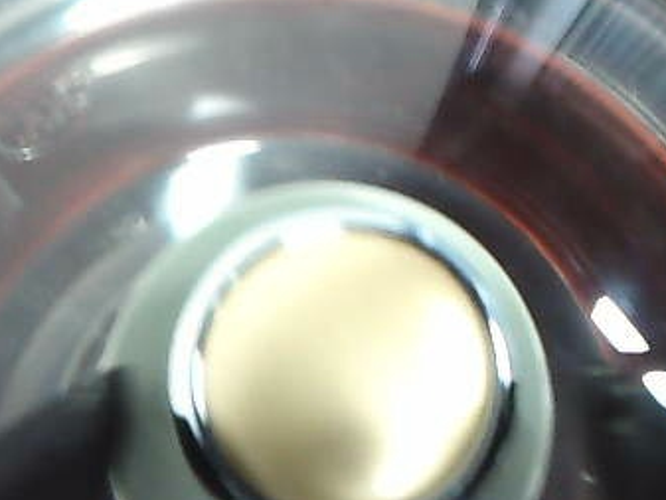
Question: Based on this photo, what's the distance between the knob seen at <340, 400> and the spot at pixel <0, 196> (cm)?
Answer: 11.9

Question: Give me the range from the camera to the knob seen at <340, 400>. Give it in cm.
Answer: 12.2

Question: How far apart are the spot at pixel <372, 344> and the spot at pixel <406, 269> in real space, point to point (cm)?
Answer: 1.2

